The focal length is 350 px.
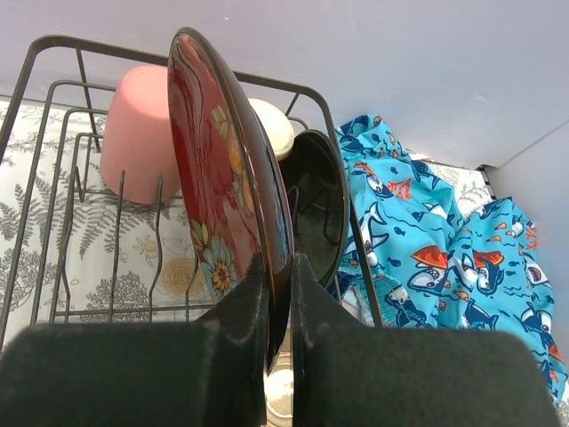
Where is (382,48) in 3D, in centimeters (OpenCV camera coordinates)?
(11.0, -19.0, 39.0)

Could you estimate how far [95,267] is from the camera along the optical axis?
309 mm

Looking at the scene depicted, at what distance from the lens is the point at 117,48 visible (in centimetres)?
27.4

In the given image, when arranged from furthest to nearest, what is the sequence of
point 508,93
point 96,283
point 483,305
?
point 508,93 > point 483,305 > point 96,283

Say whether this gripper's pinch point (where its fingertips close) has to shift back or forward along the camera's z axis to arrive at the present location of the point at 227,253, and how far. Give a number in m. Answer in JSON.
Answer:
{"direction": "forward", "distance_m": 0.041}

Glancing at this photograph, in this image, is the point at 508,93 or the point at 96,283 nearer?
the point at 96,283

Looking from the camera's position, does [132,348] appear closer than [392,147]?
Yes

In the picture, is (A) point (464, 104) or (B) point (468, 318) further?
(A) point (464, 104)

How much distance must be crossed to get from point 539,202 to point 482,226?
0.135 m

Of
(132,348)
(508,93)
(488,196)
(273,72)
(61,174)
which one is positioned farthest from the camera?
(488,196)

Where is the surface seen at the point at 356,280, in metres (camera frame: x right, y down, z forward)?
(0.074, 0.066, 0.363)

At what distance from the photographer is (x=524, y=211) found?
23.12 inches

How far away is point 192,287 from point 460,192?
1.466 ft

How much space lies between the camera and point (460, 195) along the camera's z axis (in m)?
0.554

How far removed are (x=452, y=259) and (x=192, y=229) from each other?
0.309 m

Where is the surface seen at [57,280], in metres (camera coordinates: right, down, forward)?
(-0.192, 0.053, 0.291)

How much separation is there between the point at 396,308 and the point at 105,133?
30.8cm

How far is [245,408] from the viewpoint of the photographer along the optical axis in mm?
60

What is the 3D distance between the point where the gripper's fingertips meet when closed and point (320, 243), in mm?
135

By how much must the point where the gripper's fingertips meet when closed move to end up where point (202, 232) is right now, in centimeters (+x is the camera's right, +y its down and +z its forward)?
(-5.1, -1.0, 7.1)

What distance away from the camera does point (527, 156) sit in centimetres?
59.1

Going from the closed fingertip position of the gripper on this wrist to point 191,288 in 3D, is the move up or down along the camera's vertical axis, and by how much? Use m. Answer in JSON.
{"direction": "down", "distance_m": 0.049}

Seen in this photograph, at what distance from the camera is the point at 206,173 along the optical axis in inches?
7.26

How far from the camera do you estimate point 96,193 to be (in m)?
0.337

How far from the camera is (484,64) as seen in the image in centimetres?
42.7

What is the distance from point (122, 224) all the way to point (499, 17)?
0.444m

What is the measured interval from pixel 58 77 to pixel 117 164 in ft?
0.519
